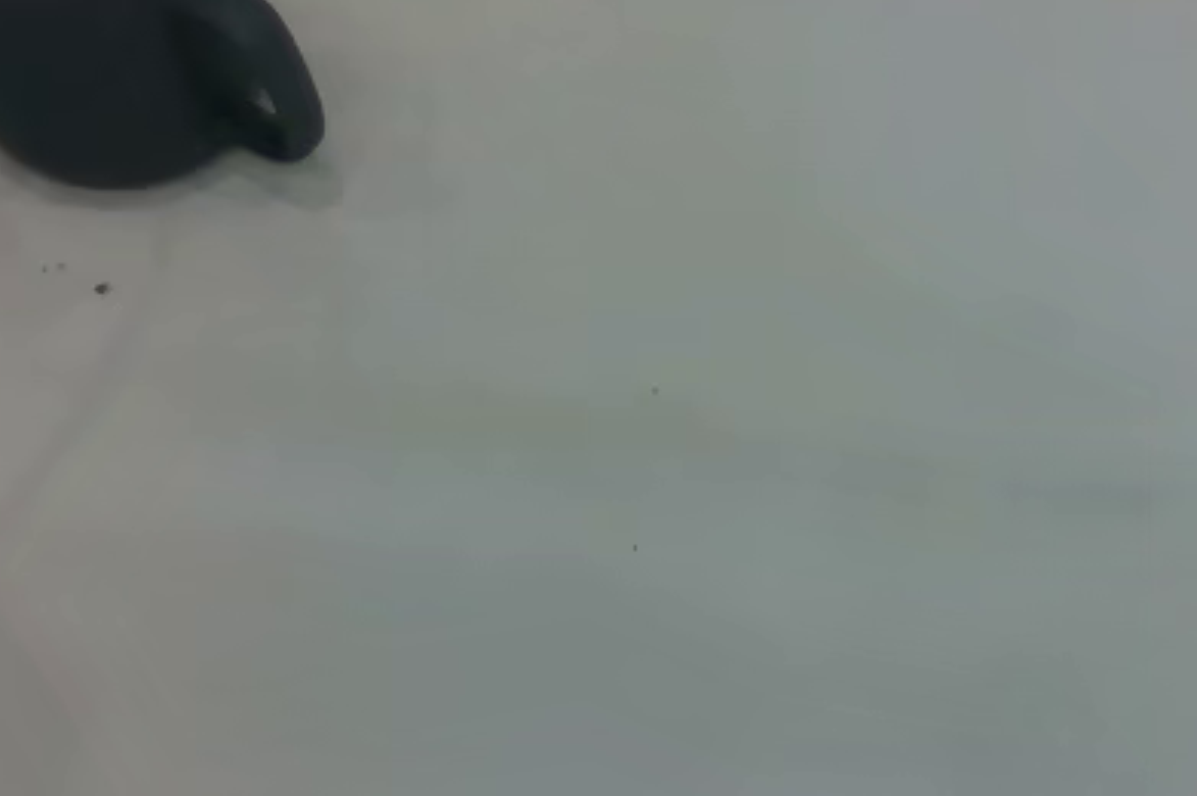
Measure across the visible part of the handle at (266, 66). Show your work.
True size: about 2.8 cm
Opposite edges: (213, 93), (298, 51)
Apparent size = sqrt((298 - 213)^2 + (93 - 51)^2) = 95 px
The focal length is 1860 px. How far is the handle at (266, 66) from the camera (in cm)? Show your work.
Depth = focal length * true size / apparent size = 1860 * 2.8 / 95 = 54.8 cm
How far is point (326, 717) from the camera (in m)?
0.500
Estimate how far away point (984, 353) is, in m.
0.561
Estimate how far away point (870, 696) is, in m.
0.505
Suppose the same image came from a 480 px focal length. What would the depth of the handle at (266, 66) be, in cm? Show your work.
Depth = focal length * true size / apparent size = 480 * 2.8 / 95 = 14.1 cm
